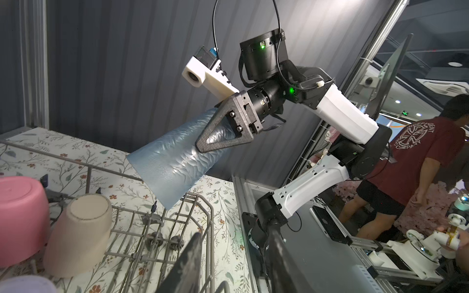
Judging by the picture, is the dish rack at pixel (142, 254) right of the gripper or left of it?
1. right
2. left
2.
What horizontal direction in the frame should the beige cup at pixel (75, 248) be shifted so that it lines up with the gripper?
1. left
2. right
2.
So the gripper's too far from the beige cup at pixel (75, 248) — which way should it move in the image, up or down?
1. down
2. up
1.
